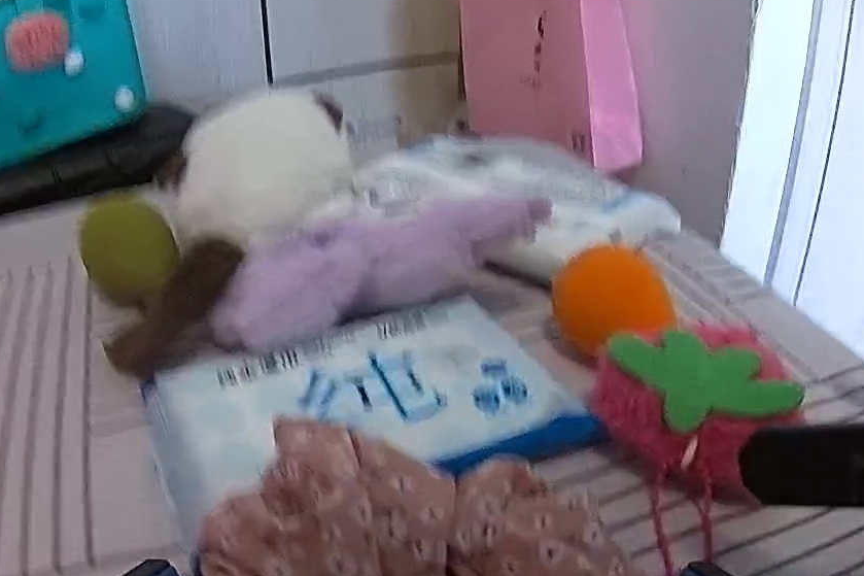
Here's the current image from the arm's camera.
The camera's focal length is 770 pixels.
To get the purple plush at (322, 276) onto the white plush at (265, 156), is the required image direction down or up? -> up
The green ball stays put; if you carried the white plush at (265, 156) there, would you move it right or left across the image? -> left
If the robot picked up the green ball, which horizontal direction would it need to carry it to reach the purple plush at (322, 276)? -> right
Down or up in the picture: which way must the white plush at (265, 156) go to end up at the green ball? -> down
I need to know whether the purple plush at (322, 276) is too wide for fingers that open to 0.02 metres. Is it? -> yes
